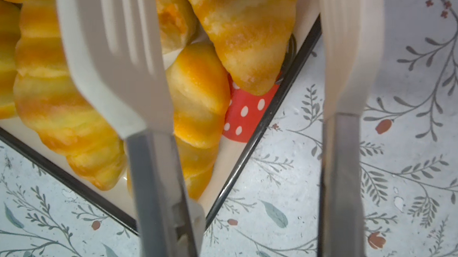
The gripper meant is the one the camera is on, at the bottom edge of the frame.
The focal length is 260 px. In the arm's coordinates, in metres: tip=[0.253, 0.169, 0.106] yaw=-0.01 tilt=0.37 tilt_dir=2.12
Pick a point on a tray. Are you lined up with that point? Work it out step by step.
Tray: at (254, 128)
Spot straight below the gripper: (281, 149)
Error right in the image: about -0.016 m
Error up in the image: about 0.019 m
Image right, in the arm's axes = (cos(yaw), sin(yaw)) = (cos(-0.01), sin(-0.01)) = (1.000, -0.010)
Image up, in the arm's axes = (-sin(yaw), cos(yaw)) = (0.010, 1.000)
Move = error right * image right + error up * image up = -0.016 * (1.000, -0.010) + 0.019 * (0.010, 1.000) = (-0.016, 0.019) m
Target = tip + move = (0.253, 0.169) + (-0.016, 0.019) = (0.237, 0.188) m
Length of the move = sqrt((-0.016)^2 + 0.019^2) = 0.025 m
Lined up (within 0.02 m)? 0.025 >= 0.02, so no
